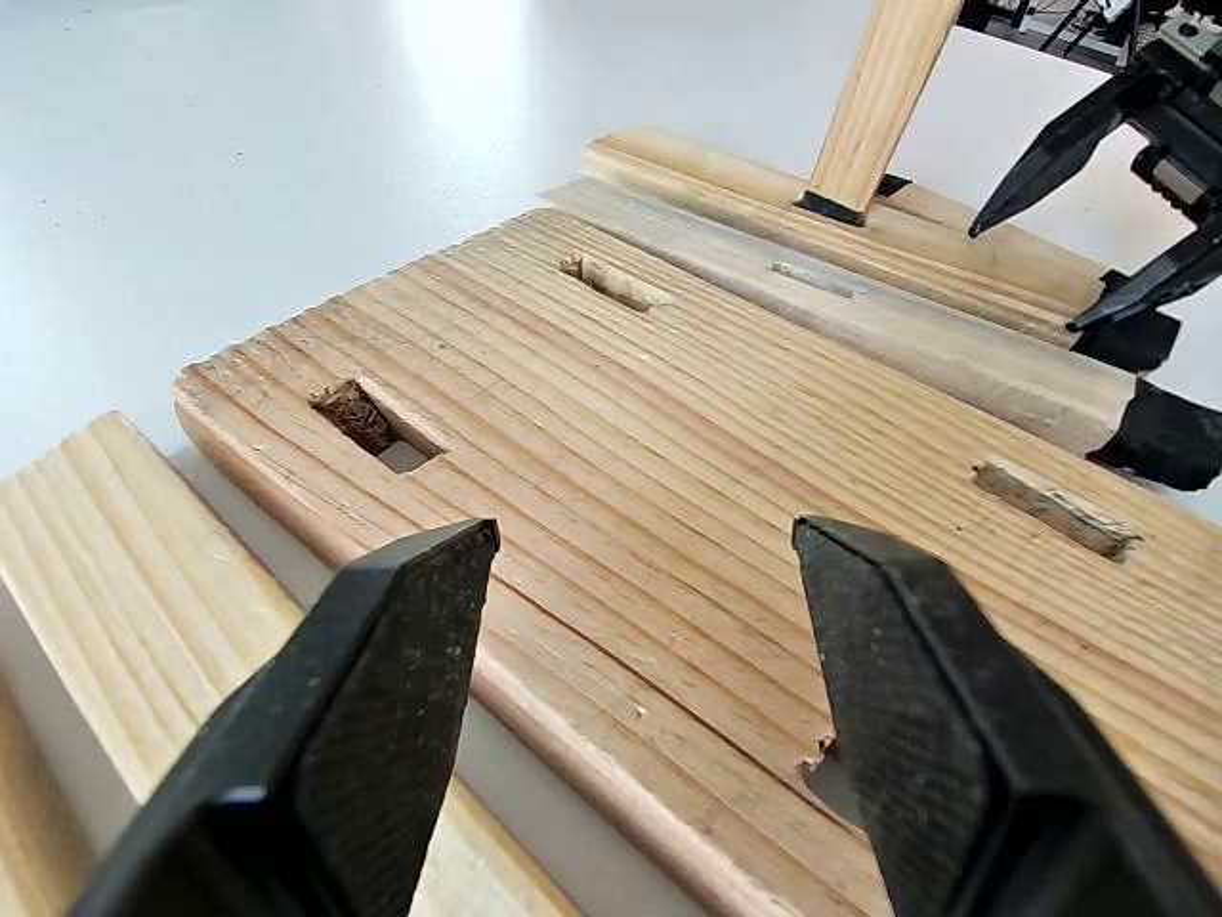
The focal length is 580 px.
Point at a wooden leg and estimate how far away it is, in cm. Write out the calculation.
Pixel: (905, 33)
Endpoints: (845, 88), (910, 115)
Apparent span = √((910 − 845)² + (115 − 88)²) = 70 px
True span ≈ 2.7 cm
Distance = focal length × true span ÷ apparent span = 580 × 2.7 ÷ 70 = 22.4 cm
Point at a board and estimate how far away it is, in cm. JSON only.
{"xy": [587, 396], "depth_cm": 16.2}
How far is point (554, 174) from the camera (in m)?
0.288
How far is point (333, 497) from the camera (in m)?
0.132
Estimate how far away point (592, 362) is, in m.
0.173
